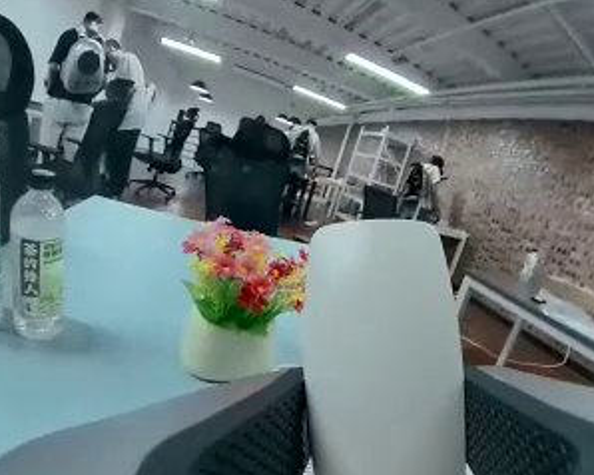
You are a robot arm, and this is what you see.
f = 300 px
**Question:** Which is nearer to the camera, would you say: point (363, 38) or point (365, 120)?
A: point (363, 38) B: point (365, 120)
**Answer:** A

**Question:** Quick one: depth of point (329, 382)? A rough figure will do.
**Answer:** 0.1 m

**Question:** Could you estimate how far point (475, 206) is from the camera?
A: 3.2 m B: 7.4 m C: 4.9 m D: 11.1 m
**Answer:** A

